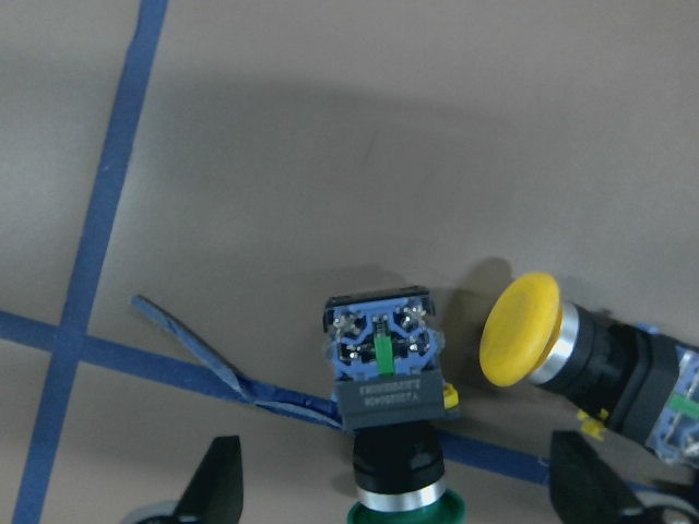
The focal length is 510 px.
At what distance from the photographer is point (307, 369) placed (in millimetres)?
187

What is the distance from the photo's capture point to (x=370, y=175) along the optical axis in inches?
7.20

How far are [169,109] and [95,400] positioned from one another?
0.110 meters

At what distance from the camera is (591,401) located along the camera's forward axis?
6.38 inches

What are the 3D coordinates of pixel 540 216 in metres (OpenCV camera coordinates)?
(0.068, -0.017, 0.183)

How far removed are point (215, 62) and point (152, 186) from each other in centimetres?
5.0

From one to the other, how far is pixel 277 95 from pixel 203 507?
0.439ft

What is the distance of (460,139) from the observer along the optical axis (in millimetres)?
182

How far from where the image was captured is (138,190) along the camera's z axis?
183mm

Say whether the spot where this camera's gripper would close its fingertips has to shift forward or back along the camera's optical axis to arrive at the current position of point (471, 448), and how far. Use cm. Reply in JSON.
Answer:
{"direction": "forward", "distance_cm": 2.8}

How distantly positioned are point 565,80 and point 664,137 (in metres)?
0.041

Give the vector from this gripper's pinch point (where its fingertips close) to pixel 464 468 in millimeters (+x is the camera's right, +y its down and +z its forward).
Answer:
(29, 19, 28)

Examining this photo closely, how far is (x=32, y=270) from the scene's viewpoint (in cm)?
18.5

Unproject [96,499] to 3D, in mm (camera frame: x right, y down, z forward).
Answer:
(-96, 89, 190)

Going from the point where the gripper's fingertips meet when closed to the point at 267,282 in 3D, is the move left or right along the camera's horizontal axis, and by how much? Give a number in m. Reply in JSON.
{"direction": "left", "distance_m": 0.044}

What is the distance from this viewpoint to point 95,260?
0.184 metres

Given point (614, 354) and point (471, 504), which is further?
point (471, 504)

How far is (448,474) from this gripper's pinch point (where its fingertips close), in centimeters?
4.3

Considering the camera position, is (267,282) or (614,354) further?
(267,282)

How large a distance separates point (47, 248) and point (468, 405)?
165 millimetres

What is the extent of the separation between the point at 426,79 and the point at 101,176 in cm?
12.2

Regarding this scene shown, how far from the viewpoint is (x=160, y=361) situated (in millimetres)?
187

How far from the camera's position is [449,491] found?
0.172 metres

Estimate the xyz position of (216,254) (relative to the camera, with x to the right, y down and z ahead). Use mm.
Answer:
(-49, -3, 185)
